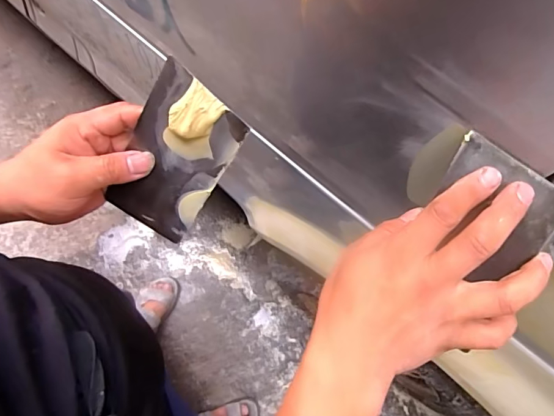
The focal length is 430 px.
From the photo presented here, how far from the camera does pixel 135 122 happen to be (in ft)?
1.050

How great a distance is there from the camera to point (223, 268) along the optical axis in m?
1.342

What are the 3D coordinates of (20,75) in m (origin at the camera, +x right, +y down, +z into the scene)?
(-0.941, -0.485, 1.576)

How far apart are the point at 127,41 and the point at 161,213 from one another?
36.8cm

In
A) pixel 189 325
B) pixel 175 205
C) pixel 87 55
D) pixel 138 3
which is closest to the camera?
pixel 175 205

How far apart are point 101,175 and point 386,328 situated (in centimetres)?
22.3

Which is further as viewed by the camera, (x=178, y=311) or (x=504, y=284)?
(x=178, y=311)

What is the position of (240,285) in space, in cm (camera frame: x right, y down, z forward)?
(-11.2, 23.7, 130.9)

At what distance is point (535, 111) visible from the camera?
0.240 meters

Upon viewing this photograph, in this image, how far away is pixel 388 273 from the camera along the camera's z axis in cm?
26.0

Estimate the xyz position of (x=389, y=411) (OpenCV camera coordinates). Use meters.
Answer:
(0.320, 0.576, 1.205)

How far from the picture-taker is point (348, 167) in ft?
1.364

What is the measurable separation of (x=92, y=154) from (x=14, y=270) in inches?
4.47

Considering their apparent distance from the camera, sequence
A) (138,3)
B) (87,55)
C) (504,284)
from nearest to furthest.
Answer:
(504,284) < (138,3) < (87,55)

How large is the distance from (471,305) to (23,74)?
1.767 metres

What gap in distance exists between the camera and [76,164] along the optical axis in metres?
0.306

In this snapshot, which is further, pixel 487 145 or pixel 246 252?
pixel 246 252

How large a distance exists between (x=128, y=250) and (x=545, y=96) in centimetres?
130.1

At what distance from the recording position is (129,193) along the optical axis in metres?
0.353

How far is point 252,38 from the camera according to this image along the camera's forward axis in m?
0.467

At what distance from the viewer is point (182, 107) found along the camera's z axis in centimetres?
29.9

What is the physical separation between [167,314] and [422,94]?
115.2 centimetres

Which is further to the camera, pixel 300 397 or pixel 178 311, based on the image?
pixel 178 311
